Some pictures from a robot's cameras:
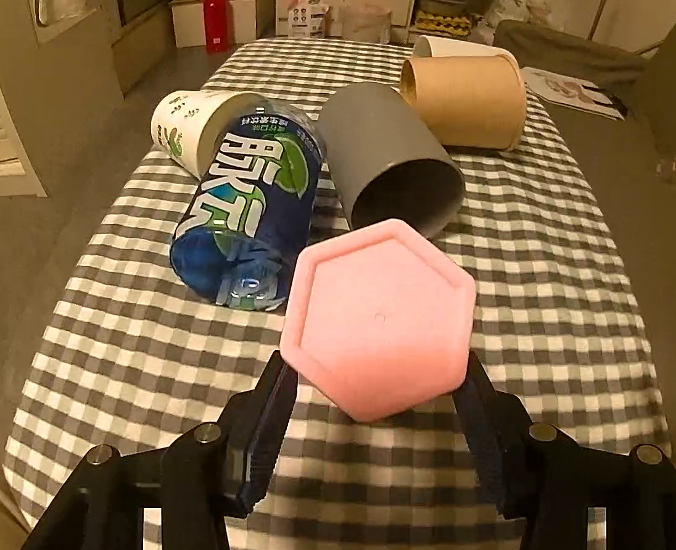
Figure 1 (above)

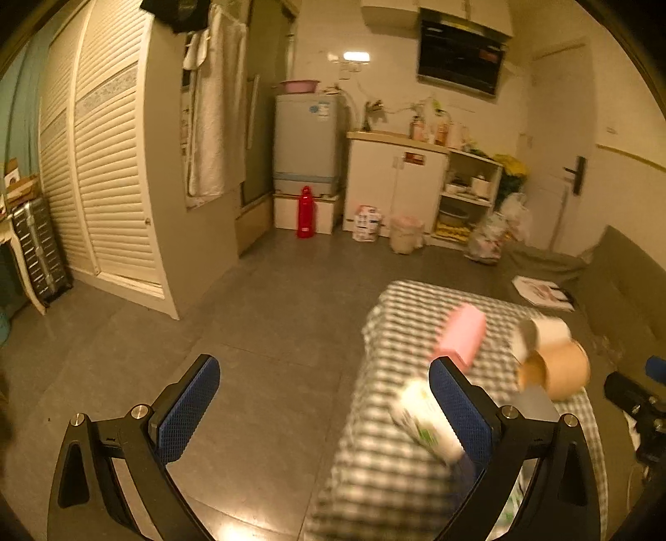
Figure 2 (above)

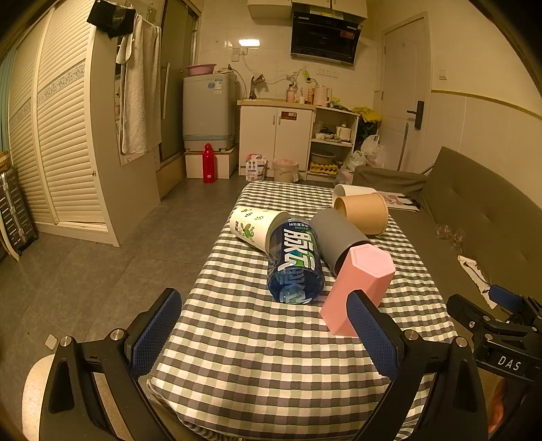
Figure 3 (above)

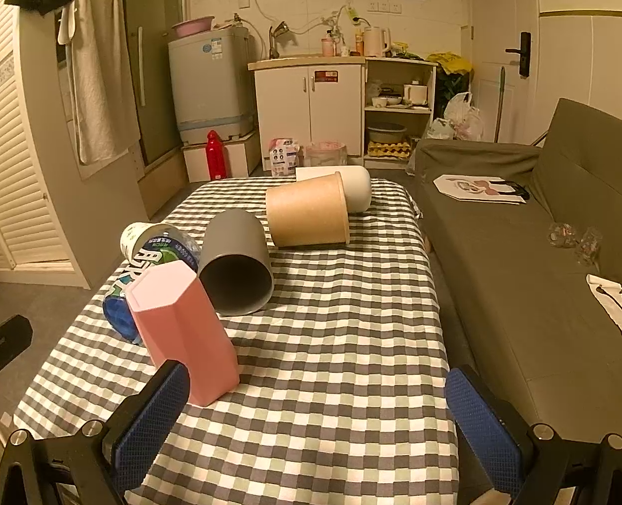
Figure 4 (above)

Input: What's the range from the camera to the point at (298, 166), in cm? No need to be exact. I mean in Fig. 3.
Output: About 185 cm
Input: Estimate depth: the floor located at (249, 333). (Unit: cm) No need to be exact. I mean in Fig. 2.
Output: About 103 cm
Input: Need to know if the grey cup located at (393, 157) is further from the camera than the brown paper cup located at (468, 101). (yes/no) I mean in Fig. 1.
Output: No
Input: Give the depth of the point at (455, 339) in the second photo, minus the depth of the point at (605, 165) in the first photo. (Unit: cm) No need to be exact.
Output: -39 cm
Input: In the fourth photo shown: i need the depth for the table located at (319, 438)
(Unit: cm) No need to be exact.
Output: About 18 cm
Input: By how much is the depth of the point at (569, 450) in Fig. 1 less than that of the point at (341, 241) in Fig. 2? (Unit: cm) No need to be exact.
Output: 180 cm
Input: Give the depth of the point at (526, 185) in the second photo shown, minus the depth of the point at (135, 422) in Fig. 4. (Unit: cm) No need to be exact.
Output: 146 cm
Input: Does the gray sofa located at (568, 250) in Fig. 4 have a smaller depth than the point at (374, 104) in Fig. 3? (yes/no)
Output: Yes
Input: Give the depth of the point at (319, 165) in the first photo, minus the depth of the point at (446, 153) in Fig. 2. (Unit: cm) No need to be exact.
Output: -131 cm
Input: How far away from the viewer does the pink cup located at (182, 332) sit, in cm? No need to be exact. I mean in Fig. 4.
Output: About 17 cm
